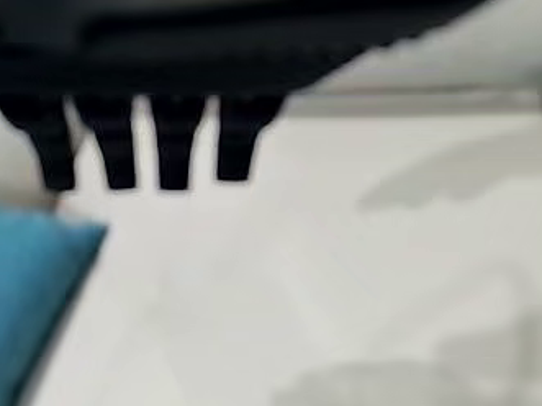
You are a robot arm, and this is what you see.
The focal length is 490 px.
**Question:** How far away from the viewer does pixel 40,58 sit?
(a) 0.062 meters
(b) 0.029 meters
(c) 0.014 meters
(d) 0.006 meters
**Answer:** a

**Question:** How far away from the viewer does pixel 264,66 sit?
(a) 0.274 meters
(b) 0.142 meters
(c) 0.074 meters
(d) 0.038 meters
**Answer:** c

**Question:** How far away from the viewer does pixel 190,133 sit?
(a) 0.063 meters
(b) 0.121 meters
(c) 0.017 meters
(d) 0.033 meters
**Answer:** b

